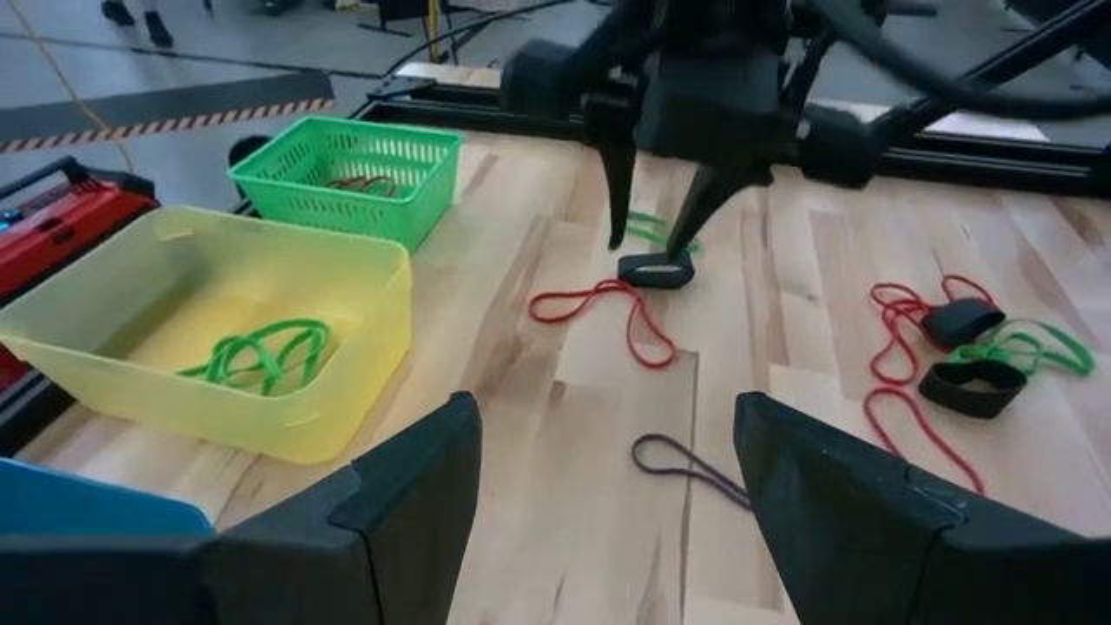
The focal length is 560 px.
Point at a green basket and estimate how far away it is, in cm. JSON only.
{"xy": [325, 150], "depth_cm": 50.1}
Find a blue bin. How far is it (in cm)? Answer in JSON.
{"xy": [63, 504], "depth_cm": 23.4}
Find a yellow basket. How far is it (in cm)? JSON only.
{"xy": [202, 275], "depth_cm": 38.9}
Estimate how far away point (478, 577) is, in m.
0.26
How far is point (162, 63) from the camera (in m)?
3.06
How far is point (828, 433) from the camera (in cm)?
8.6
